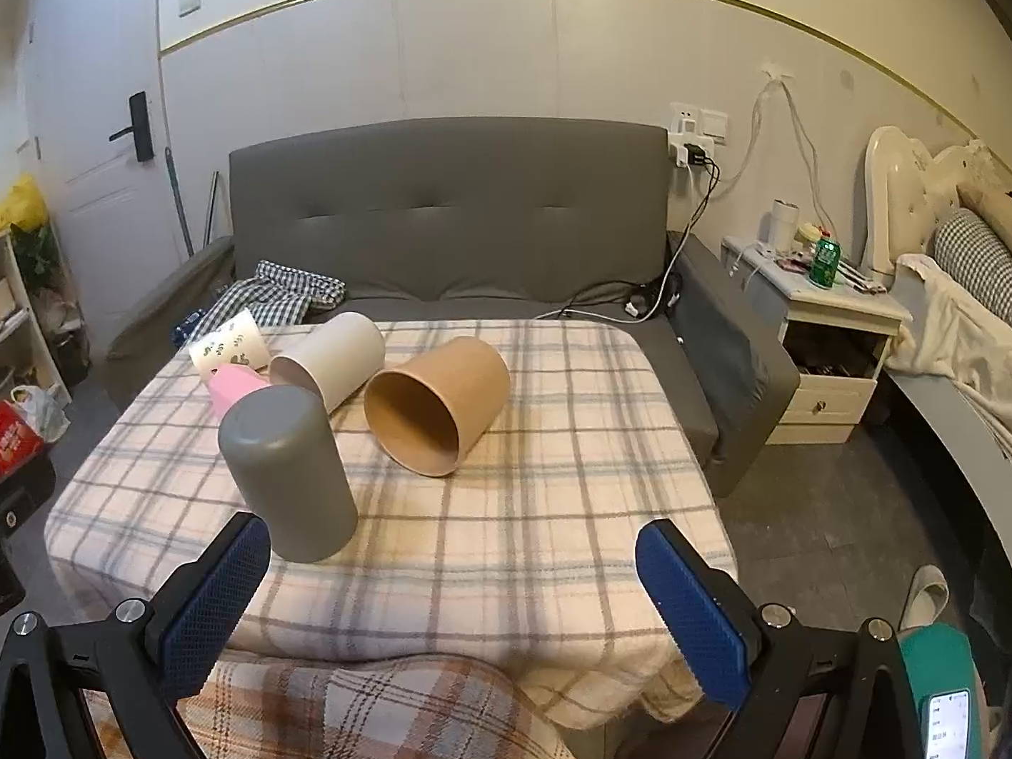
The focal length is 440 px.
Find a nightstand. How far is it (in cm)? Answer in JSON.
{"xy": [830, 351], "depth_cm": 97.5}
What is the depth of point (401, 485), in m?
0.324
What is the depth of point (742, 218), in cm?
98.5
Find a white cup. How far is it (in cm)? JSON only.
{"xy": [338, 358], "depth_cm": 37.6}
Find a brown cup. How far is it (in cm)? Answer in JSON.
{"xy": [417, 418], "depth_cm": 37.2}
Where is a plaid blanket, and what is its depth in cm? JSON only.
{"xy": [504, 560], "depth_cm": 26.4}
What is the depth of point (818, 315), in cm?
73.4
